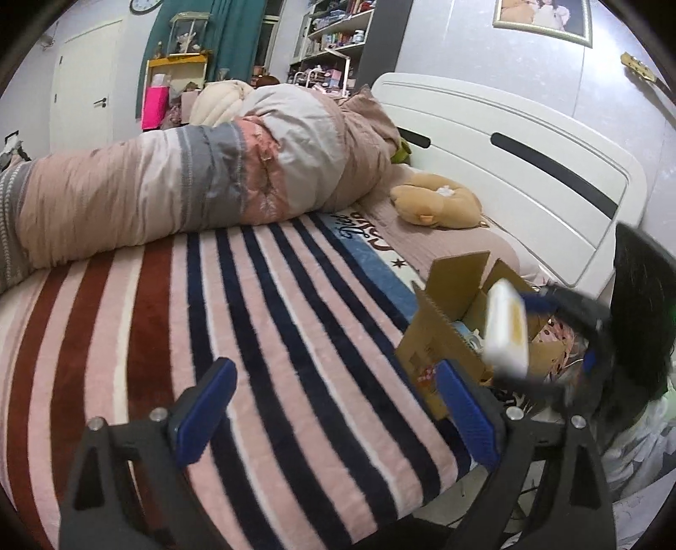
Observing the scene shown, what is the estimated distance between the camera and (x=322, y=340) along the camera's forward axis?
0.400 meters

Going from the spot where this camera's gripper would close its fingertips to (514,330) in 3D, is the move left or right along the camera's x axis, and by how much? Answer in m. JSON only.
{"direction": "right", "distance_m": 0.123}

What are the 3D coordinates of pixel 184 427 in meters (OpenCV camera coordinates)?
(-0.048, 0.044, 0.063)

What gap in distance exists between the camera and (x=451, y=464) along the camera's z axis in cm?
26.3

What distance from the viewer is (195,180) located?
45.8 centimetres

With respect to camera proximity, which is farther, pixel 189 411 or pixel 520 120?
pixel 520 120

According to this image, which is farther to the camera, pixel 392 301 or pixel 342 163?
pixel 342 163

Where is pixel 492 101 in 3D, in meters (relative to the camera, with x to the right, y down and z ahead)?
(0.605, -0.717, 0.675)

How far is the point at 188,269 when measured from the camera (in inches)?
18.19

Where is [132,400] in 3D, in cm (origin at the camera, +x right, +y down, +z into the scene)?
(-26.6, 14.8, 23.4)

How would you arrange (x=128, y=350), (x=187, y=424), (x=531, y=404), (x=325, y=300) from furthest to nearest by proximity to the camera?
1. (x=325, y=300)
2. (x=128, y=350)
3. (x=531, y=404)
4. (x=187, y=424)

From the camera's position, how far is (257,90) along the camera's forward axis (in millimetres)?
624

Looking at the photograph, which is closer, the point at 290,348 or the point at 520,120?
the point at 290,348

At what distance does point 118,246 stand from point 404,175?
2.990ft

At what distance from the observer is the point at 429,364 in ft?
1.079

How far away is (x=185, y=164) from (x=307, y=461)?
0.571 metres

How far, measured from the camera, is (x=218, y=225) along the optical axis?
1.875 ft

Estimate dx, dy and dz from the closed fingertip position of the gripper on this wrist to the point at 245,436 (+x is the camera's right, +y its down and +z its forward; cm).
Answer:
(-10.7, 14.1, 12.5)

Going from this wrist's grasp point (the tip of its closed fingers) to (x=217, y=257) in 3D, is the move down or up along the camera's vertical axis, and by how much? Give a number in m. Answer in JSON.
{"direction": "up", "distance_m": 0.098}

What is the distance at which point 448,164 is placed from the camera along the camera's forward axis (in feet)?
3.023

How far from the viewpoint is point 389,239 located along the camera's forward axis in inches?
27.43

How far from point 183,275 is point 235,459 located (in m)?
0.359

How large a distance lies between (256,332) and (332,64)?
2.225 metres

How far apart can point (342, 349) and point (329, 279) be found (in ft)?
0.578

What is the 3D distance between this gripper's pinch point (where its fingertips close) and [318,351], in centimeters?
26.2

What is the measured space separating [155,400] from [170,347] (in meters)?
0.090

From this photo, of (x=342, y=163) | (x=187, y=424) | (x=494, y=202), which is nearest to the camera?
(x=187, y=424)
